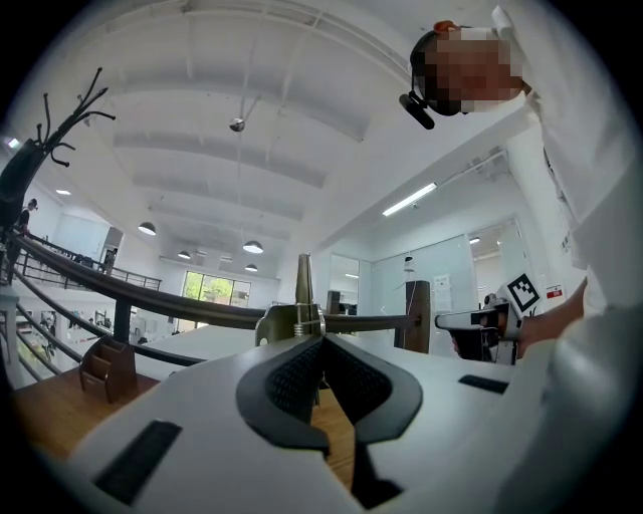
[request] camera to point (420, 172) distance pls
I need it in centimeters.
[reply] Its depth is about 106.7 cm.
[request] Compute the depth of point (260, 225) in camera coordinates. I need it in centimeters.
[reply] Around 486.0 cm.
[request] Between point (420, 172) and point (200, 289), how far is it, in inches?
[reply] ~298.6 in
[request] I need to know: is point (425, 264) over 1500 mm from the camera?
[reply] Yes.
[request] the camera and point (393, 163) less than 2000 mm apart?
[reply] Yes.
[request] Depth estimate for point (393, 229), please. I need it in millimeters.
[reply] Depth: 3618 mm.
